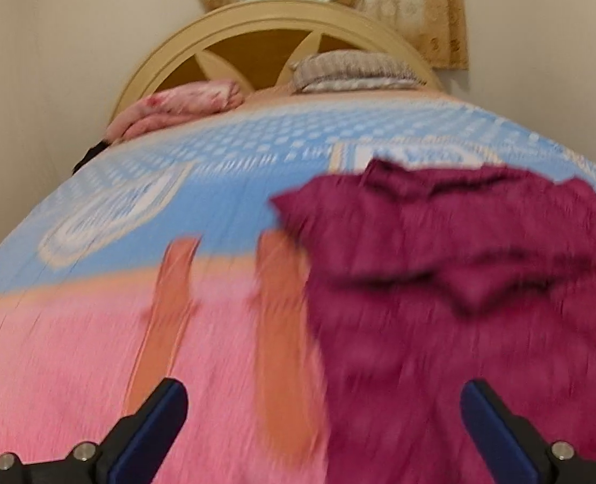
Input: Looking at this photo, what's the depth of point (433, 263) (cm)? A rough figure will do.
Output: Somewhere near 25 cm.
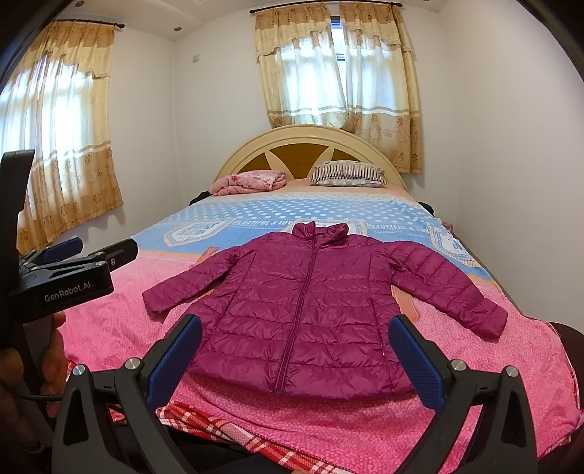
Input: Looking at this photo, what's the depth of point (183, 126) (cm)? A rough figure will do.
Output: Somewhere near 203 cm.
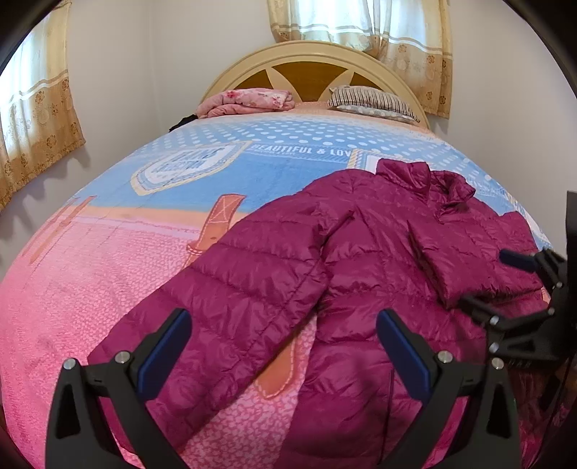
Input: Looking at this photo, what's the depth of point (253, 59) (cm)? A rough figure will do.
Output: Somewhere near 119 cm.
